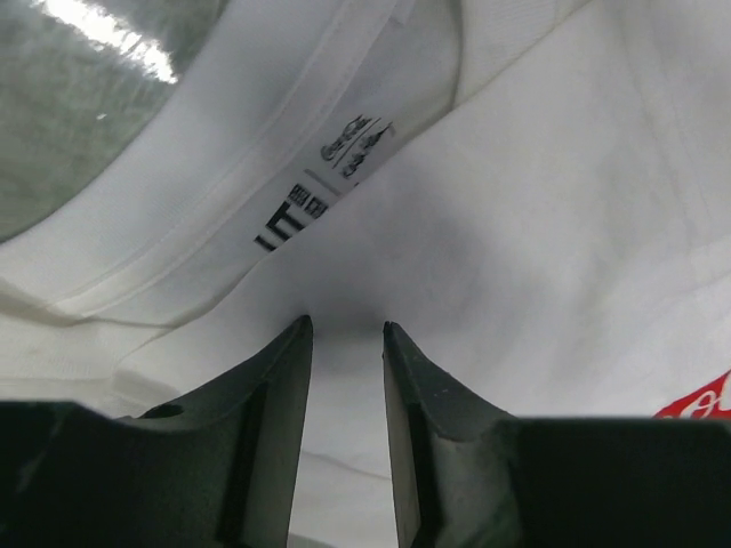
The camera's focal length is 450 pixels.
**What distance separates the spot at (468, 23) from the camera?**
I'd estimate 0.11 m.

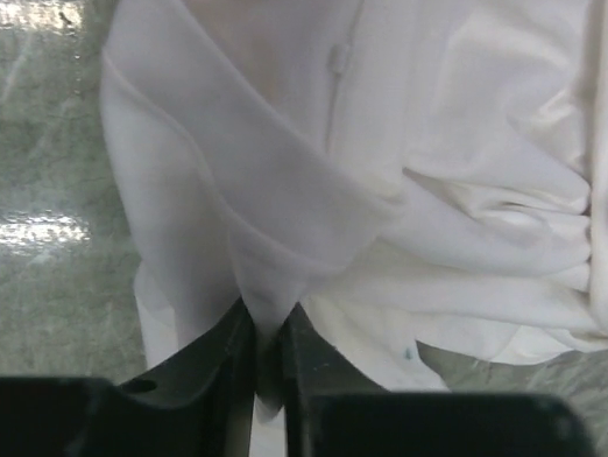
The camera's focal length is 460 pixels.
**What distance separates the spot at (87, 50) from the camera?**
I'd estimate 0.15 m.

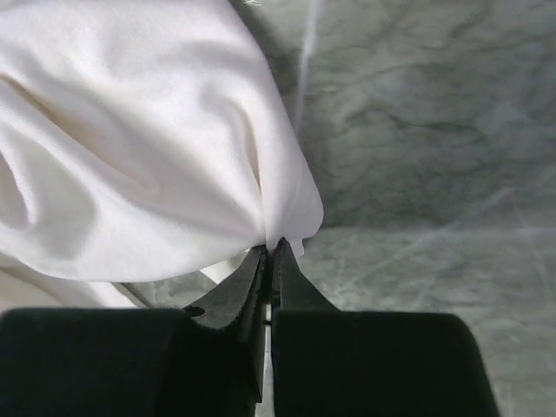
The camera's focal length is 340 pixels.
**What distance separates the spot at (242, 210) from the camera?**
I'd estimate 0.15 m.

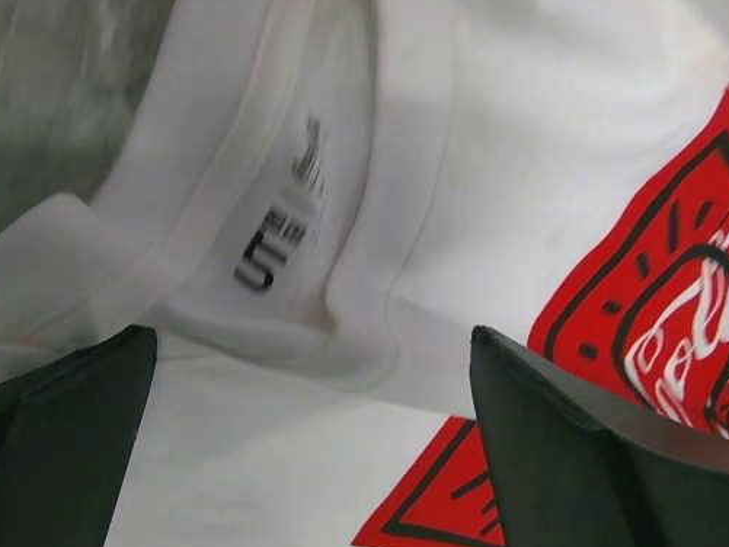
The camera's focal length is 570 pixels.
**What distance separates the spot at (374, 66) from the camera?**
I'd estimate 0.15 m.

